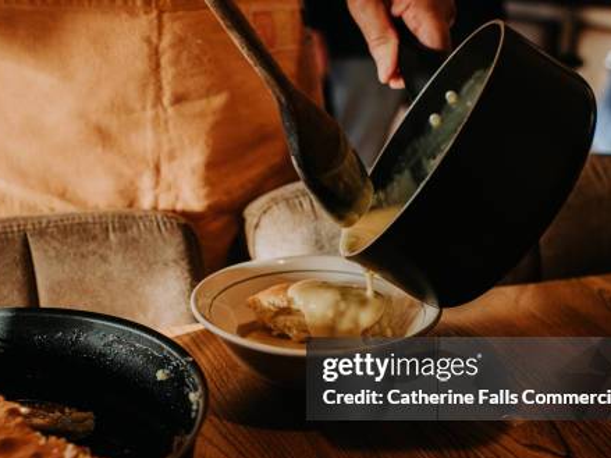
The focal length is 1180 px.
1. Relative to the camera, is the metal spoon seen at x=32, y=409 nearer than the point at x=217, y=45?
Yep
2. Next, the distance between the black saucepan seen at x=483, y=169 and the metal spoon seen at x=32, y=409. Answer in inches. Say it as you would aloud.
Twelve inches
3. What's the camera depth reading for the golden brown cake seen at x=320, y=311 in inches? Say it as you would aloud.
Thirty-one inches
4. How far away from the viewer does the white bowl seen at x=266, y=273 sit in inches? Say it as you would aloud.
Thirty-five inches
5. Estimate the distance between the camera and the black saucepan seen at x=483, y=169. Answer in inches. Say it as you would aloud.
Twenty-six inches
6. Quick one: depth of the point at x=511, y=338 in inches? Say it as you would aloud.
Thirty-four inches
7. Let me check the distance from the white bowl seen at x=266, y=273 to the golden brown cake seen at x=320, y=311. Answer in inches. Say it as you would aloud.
Four inches
